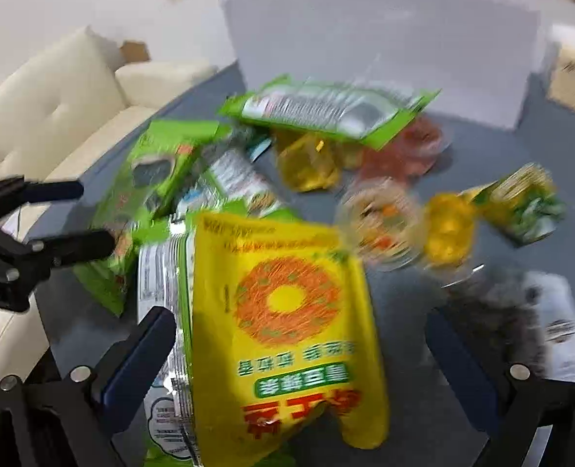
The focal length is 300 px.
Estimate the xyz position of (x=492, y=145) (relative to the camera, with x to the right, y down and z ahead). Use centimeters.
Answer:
(16.6, -7.0, 19.5)

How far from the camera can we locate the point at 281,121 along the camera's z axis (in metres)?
0.171

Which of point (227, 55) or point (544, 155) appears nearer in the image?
point (544, 155)

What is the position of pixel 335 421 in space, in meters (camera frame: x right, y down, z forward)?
(0.021, 0.085, 0.115)

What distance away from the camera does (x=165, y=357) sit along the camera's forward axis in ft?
0.309

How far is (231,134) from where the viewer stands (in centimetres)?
22.0

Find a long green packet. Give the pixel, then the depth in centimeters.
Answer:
(166, 275), 14.6 centimeters

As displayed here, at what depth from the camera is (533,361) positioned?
0.102 metres

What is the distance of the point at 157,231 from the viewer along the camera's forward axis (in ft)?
0.547

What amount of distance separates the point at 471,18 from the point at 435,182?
0.131m

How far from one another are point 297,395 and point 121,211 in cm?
16.4

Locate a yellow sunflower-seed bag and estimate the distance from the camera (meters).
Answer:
(283, 325), 0.122 meters

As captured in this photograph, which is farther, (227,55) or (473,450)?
(227,55)

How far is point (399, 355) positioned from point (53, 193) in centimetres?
27.1

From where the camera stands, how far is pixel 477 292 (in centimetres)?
13.5

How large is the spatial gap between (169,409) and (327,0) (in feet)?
0.951

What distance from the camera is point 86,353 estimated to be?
0.156 metres

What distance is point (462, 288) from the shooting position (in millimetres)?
138

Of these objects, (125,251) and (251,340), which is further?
(125,251)
